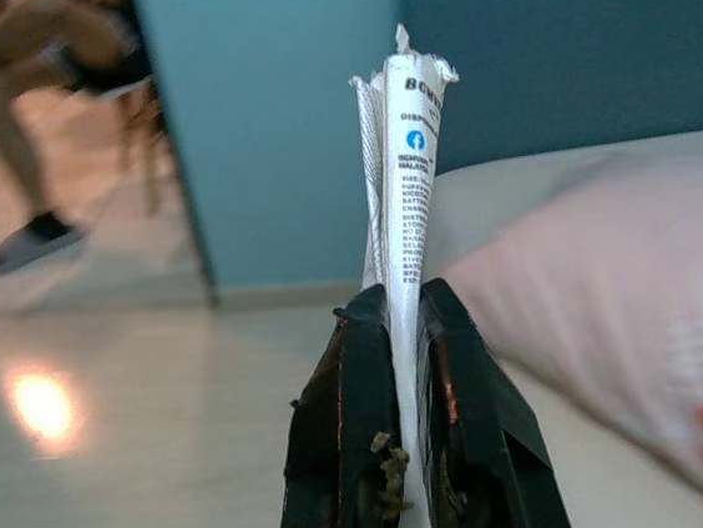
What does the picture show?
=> A black gripper holds a crumpled white printed wrapper in a room with a teal wall, a pale floor, a pink pillow and part of a person's legs in the background.
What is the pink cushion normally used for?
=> Resting your head or back
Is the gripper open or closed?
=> The gripper is closed on the item it holds.
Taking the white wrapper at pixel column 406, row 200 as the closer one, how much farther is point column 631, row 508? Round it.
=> Roughly 28 cm.
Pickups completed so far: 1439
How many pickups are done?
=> 1439 pickups have been completed so far.
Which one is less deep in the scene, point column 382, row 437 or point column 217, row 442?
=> Point column 382, row 437.
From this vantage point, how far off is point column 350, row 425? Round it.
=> Roughly 7 cm.
